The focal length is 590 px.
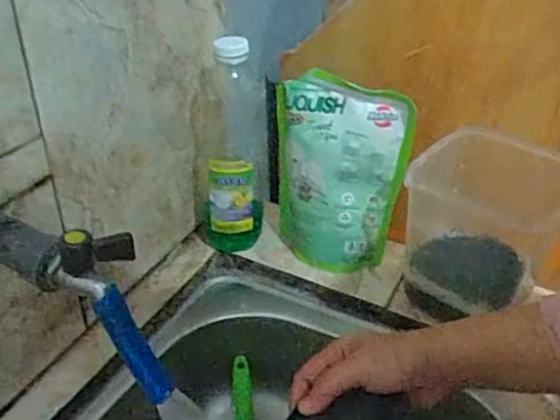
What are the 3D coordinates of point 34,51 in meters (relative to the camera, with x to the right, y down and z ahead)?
(-0.169, -0.109, 0.405)

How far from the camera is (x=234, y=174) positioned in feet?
1.942

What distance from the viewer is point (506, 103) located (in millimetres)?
724

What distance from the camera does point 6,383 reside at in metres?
0.474

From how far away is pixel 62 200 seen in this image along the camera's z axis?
47.5cm

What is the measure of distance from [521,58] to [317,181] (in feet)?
1.007

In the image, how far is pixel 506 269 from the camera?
54.0 cm

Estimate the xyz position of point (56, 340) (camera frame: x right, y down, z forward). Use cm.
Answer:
(-19.3, 11.3, 50.8)

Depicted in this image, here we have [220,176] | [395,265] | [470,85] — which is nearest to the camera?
[220,176]

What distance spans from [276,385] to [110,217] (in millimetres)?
266

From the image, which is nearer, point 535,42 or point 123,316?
point 123,316

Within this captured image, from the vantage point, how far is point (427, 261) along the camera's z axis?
551 millimetres

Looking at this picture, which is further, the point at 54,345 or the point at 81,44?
the point at 54,345

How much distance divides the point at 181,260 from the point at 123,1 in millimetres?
289

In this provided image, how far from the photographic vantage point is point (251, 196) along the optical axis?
615 millimetres

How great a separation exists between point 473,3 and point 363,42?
0.125m

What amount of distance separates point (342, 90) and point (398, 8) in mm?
167

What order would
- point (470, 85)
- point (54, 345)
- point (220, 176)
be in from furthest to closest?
point (470, 85)
point (220, 176)
point (54, 345)

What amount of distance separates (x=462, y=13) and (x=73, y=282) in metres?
0.520

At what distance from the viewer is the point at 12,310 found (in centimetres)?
45.8

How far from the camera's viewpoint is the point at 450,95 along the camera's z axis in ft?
2.381

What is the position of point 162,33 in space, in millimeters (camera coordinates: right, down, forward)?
(-104, -156, 520)

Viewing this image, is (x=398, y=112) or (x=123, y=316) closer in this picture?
(x=123, y=316)
